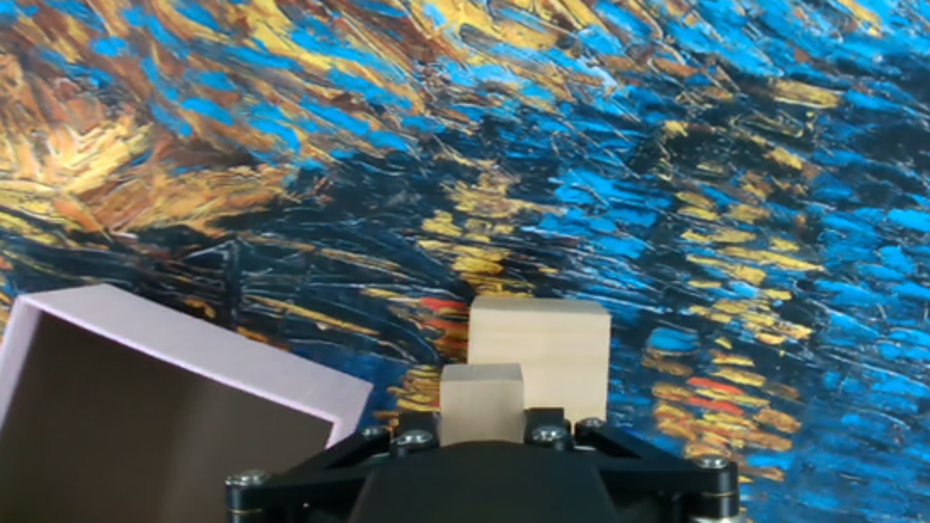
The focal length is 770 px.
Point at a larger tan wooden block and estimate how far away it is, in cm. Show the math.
Location: (542, 334)
Edge pixels: (469, 355), (607, 362)
Size in the image = sqrt((607 - 469)^2 + (362 - 355)^2) = 138 px
Physical size: about 5.9 cm
Depth = focal length * physical size / size in the image = 770 * 5.9 / 138 = 32.9 cm
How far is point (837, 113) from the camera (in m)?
0.379
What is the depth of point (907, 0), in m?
0.377
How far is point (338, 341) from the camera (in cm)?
39.1
